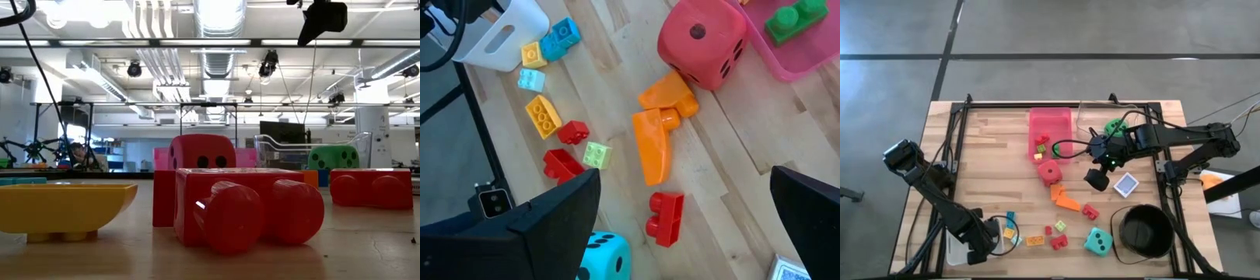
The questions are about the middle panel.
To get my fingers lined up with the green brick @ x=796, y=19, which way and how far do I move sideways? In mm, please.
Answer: Right 131mm
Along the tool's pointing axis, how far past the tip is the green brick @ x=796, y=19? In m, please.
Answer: Approximately 0.212m
